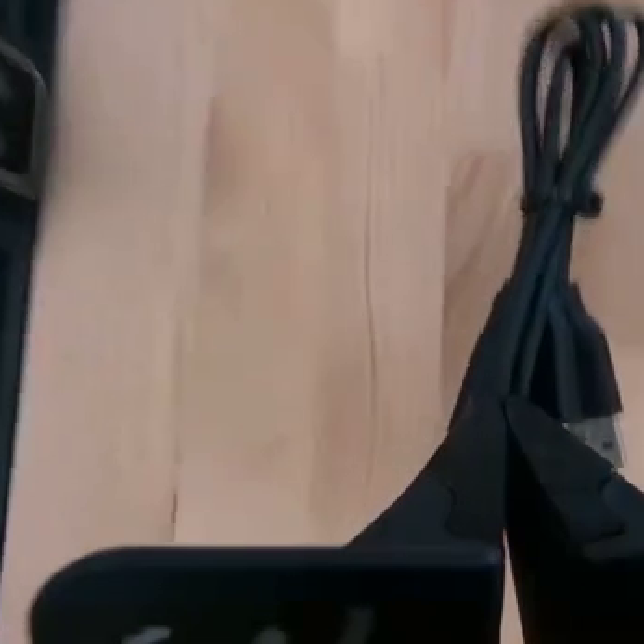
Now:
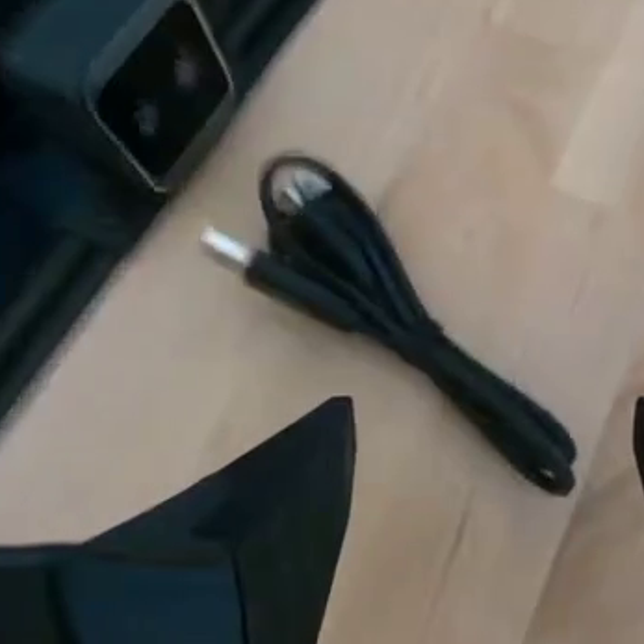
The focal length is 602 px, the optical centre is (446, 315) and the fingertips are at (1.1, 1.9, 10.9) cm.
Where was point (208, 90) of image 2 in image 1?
[21, 87]
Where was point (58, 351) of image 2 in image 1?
[27, 337]
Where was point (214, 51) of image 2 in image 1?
[7, 54]
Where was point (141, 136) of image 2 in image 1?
out of view
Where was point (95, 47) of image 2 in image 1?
out of view
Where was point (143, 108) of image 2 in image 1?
out of view
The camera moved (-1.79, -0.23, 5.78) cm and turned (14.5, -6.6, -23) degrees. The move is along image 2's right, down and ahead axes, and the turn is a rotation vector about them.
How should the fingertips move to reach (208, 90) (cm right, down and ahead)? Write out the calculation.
Match in image 1: (21, 87)
Lens distortion: small
Corrected for the turn = (21, 87) rotated by (-14.5, 6.6, 23) degrees = (221, 142)
Shift in y = 142 − 90 = 52 px
Pixels from centre = 142 − 315 = -173 px
Depth = (focal length × move down − pixels from centre × move ahead) / shift = (602 × (-0.23) − (-173) × 5.78) / 52 = (-138.46 − (-999.94)) / 52 = 861.48 / 52 = 16.6 cm
Right of the camera = (x − centre x) × depth / focal length = (208 − 446) × 16.6 / 602 = -6.6 cm
Down from the camera = (y − centre y) × depth / focal length = (90 − 315) × 16.6 / 602 = -6.2 cm
From the fingertips = (right, down, depth) − fingertips = (-6.6, -6.2, 16.6) − (1.1, 1.9, 10.9) = (-7.7, -8.1, 5.7) cm
Between the fingers? no
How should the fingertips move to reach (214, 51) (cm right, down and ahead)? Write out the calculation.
Match in image 1: (7, 54)
Lens distortion: small
Corrected for the turn = (7, 54) rotated by (-14.5, 6.6, 23) degrees = (224, 115)
Shift in y = 115 − 51 = 64 px
Pixels from centre = 115 − 315 = -200 px
Depth = (focal length × move down − pixels from centre × move ahead) / shift = (602 × (-0.23) − (-200) × 5.78) / 64 = (-138.46 − (-1156)) / 64 = 1017.54 / 64 = 15.9 cm
Right of the camera = (x − centre x) × depth / focal length = (214 − 446) × 15.9 / 602 = -6.1 cm
Down from the camera = (y − centre y) × depth / focal length = (51 − 315) × 15.9 / 602 = -7.0 cm
From the fingertips = (right, down, depth) − fingertips = (-6.1, -7.0, 15.9) − (1.1, 1.9, 10.9) = (-7.2, -8.9, 5.0) cm
Between the fingers? no
